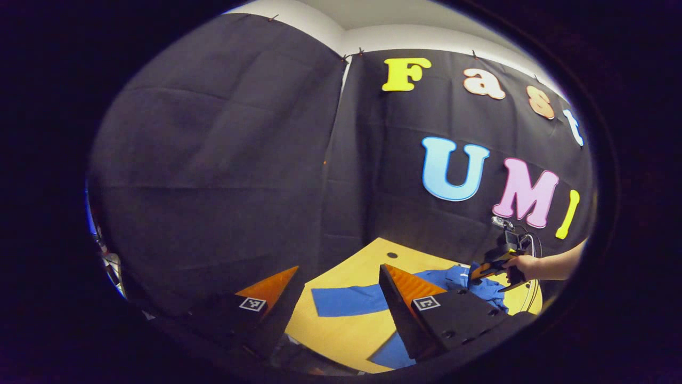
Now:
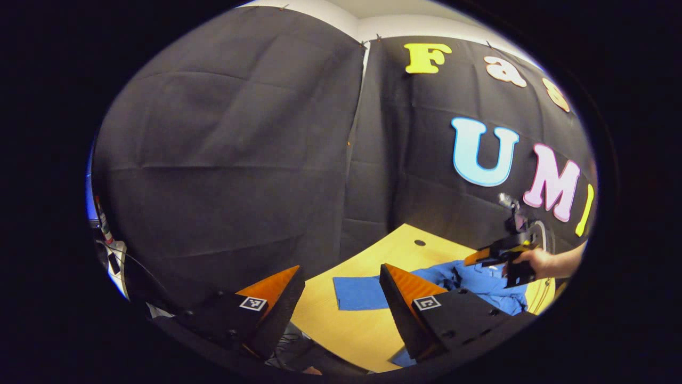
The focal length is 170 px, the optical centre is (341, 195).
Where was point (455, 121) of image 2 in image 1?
[425, 140]
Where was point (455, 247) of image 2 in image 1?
[427, 257]
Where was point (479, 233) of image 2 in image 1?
[449, 244]
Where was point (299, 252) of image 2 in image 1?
[280, 265]
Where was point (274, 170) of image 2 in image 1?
[255, 190]
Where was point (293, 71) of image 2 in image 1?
[274, 92]
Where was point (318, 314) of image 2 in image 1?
[300, 321]
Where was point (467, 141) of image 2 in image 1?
[436, 159]
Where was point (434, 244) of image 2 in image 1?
[406, 255]
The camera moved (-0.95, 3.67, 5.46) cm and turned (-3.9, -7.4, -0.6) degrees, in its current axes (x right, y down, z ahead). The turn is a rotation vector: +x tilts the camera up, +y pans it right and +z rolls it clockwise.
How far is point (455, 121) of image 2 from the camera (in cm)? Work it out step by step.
Same point in image 1: (425, 140)
Lens distortion: too large to triangulate
Depth by eye ≈ 55.4 cm
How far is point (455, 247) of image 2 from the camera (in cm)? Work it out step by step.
Same point in image 1: (427, 257)
Lens distortion: too large to triangulate
Depth by eye ≈ 62.4 cm
